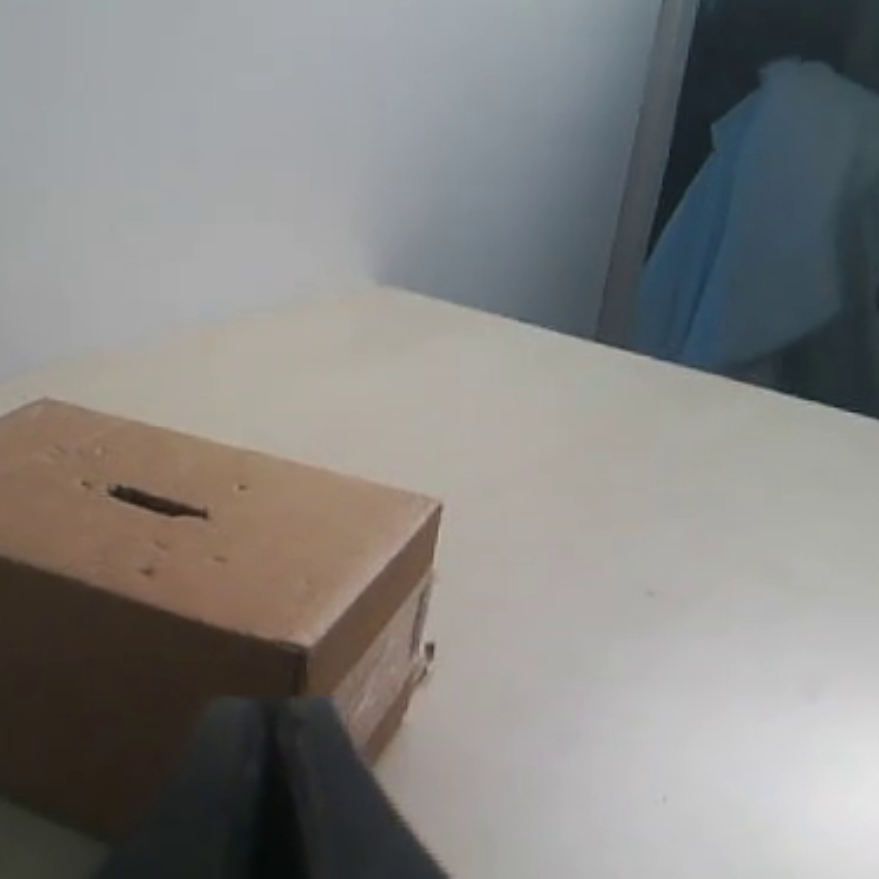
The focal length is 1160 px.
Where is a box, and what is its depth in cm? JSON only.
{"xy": [109, 597], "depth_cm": 37.2}
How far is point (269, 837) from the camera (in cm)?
9.9
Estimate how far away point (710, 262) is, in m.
1.886
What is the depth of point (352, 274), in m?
1.102
